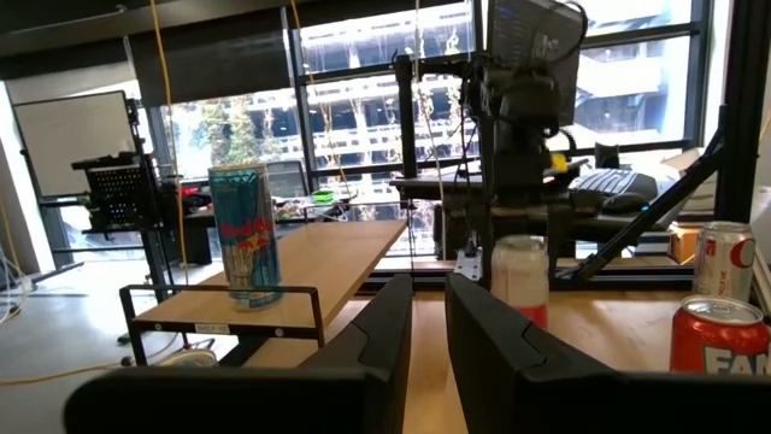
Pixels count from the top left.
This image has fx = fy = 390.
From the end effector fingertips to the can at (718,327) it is 34.4 cm.
